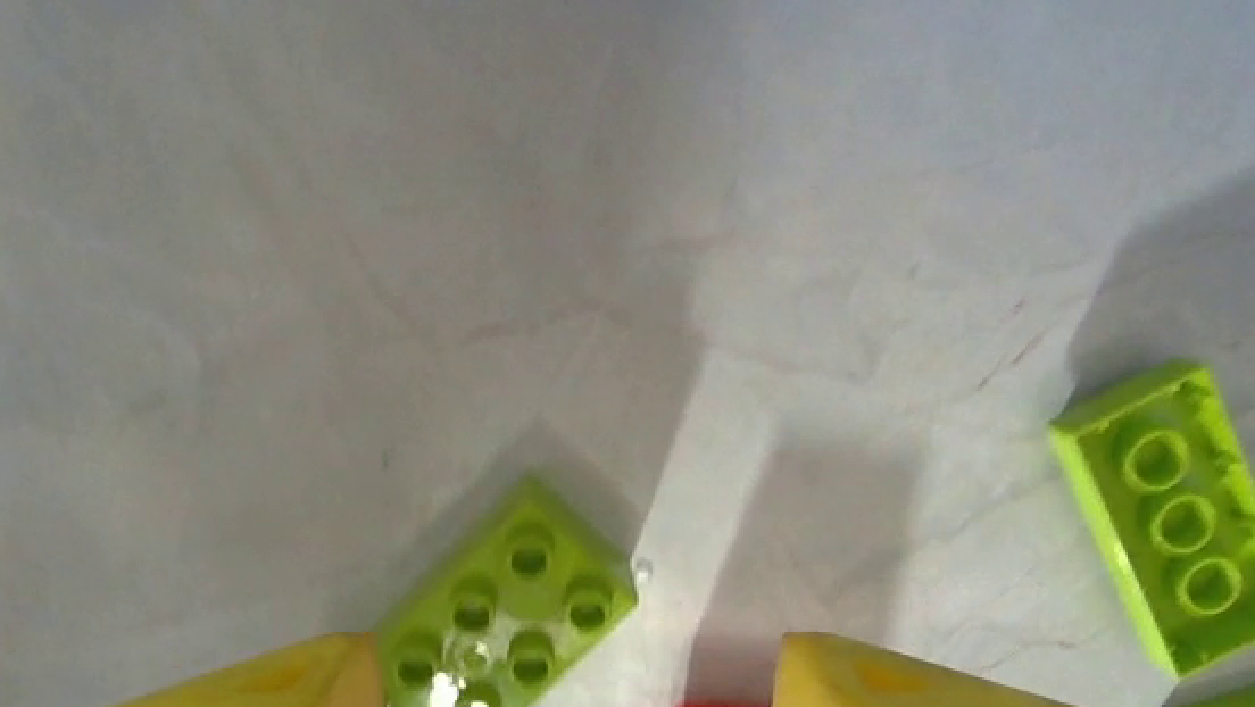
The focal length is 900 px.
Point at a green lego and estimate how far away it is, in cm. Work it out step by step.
Location: (1151, 455)
Endpoints: (1101, 550), (1254, 485)
Apparent span = √((1254 - 1101)² + (550 - 485)²) = 166 px
True span ≈ 3.4 cm
Depth = focal length × true span / apparent span = 900 × 3.4 / 166 = 18.4 cm
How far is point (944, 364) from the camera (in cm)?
19.3
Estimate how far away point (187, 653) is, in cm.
19.7
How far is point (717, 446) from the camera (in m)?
0.19
